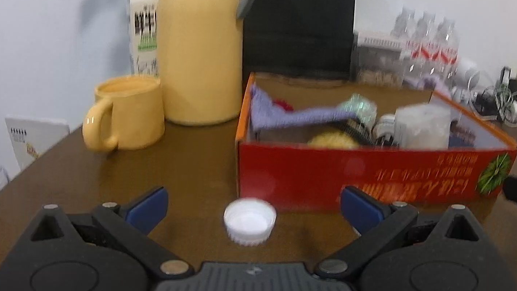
Estimate the distance that separates the red cardboard box at column 365, row 173 and the brown counter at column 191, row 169. Use a full sentence.
A straight line from the red cardboard box to the brown counter would be 18.4 cm long.

Say the depth of the white bottle cap. Use a full sentence.
The z-distance from the camera to the white bottle cap is 20.0 cm.

Determine whether the white bottle cap is narrower than 2 cm.
No

Let me know the depth of the yellow mug. Use a full sentence.
The depth of the yellow mug is 30.9 cm.

